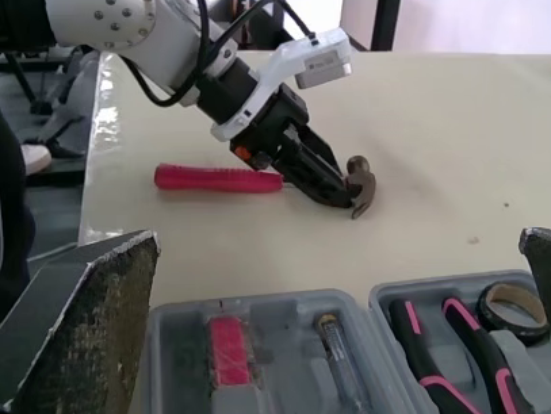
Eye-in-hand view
The spot at (91, 145) is how far from the camera?
49.0 cm
The spot at (324, 360) is how far from the camera?
27.5 cm
The spot at (427, 353) is how far from the camera?
27.3 cm
